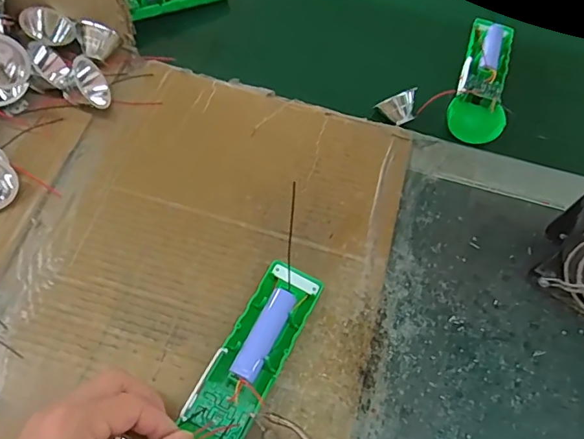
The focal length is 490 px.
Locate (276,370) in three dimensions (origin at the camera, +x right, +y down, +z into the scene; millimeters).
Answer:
(-10, 99, 322)

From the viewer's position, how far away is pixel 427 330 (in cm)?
36.5

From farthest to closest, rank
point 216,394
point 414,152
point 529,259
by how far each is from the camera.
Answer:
point 414,152 → point 529,259 → point 216,394

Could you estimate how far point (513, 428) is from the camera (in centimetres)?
33.8

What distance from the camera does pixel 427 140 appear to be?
1.409ft

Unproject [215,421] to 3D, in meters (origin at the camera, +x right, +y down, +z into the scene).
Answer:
(-0.047, 0.123, 0.300)

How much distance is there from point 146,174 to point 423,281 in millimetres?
238

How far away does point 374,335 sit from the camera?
0.356 meters

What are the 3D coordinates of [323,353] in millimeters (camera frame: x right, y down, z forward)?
(22, 95, 349)

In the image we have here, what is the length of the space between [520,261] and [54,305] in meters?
0.352

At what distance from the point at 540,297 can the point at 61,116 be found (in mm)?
408

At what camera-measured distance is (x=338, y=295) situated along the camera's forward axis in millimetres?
368

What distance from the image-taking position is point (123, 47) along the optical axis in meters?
0.436

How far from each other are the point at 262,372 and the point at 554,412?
0.208 metres

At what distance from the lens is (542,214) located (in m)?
0.399

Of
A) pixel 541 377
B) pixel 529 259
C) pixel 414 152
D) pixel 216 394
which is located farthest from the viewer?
pixel 414 152

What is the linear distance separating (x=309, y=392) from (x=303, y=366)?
18 mm

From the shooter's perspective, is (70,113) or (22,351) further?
(70,113)

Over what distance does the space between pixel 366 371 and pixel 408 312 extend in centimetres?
5.6

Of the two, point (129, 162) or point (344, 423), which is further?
point (129, 162)

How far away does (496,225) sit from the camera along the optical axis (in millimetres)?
400

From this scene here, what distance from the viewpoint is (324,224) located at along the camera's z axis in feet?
1.277
